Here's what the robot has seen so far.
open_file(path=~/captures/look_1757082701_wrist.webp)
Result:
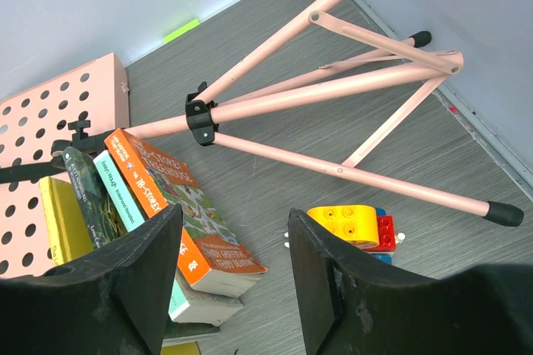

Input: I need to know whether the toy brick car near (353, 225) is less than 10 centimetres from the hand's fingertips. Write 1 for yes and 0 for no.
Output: 0
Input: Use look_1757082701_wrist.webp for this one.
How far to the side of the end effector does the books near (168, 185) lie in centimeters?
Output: Approximately 7.1 centimetres to the left.
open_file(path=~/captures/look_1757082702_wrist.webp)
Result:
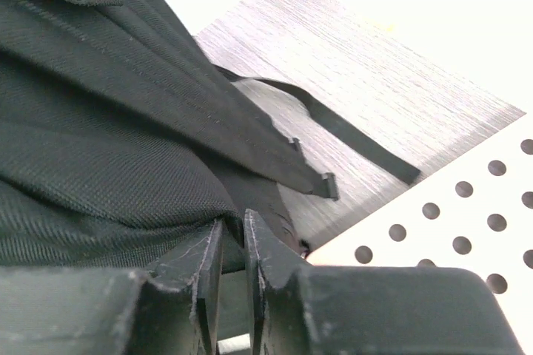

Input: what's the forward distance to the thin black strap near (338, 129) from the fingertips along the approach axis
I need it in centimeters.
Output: Approx. 24.6 centimetres.
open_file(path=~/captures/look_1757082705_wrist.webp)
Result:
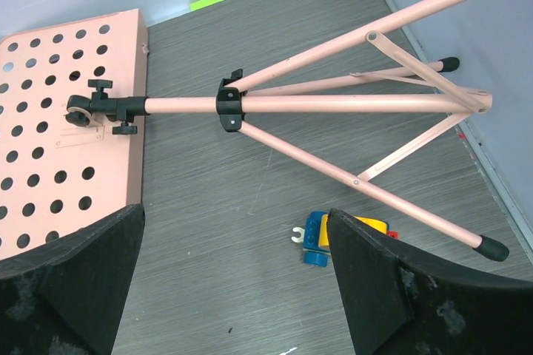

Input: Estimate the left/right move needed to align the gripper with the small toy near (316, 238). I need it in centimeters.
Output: Should be 8.5 centimetres to the right.
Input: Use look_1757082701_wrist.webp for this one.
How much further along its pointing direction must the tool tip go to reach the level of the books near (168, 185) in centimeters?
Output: About 12.4 centimetres, forward only.
